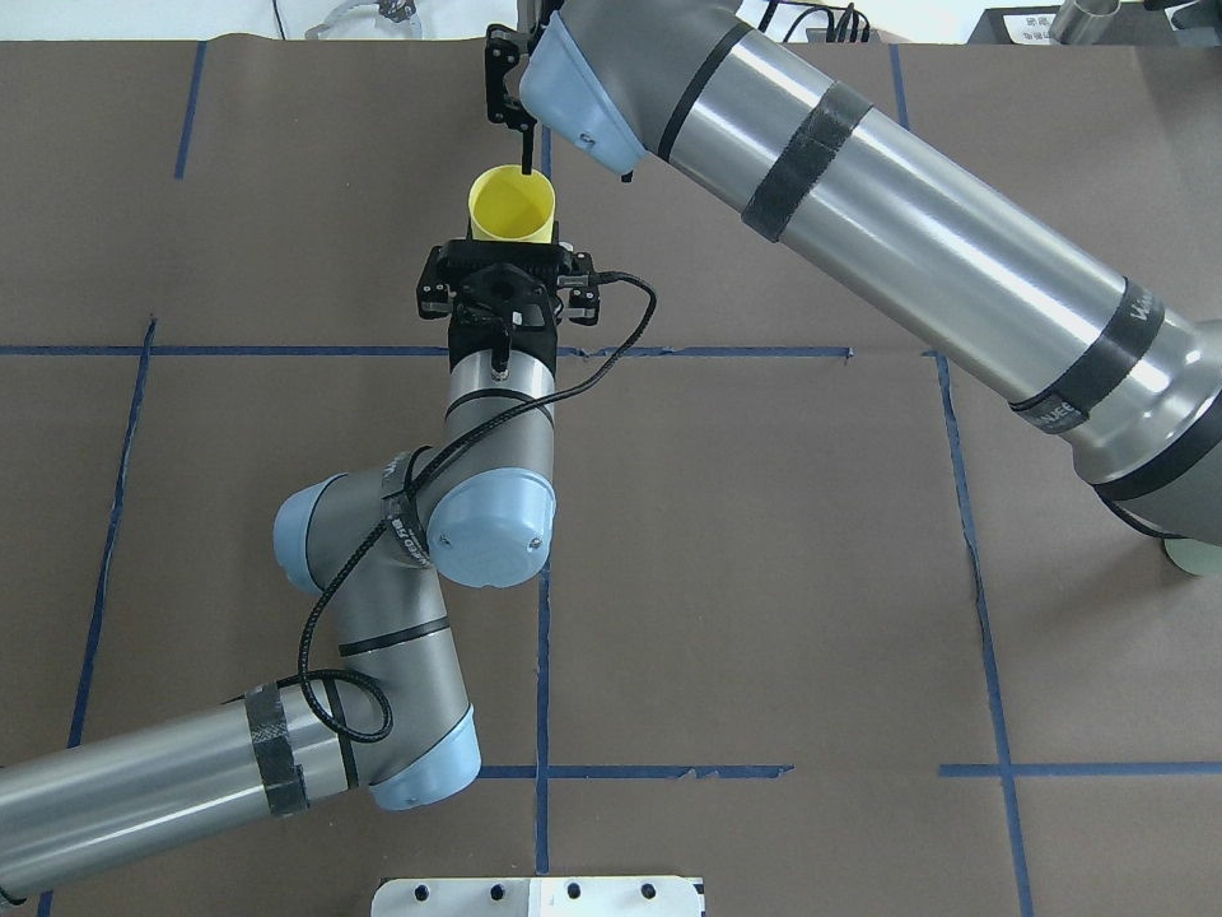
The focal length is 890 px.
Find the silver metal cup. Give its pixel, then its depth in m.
(1076, 22), 1.077 m
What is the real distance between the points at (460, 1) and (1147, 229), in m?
0.888
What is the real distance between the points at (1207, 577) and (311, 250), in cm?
92.3
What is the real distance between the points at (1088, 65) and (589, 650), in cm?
88.9
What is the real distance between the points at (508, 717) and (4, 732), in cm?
43.2
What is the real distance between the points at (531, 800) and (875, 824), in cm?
28.7
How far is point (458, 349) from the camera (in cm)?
61.8
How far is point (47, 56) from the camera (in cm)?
102.8
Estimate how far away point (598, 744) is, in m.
0.764
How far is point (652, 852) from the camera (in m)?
0.737
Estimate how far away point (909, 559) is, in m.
0.825
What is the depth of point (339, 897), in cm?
72.0
